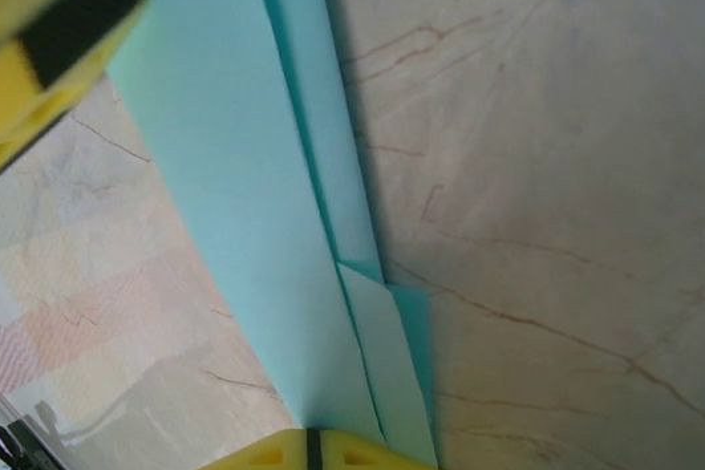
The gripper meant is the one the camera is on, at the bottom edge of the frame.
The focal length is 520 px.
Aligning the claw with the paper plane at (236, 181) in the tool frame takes 1.2 cm to the left and 4.9 cm up.
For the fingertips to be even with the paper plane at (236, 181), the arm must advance 0.8 cm.
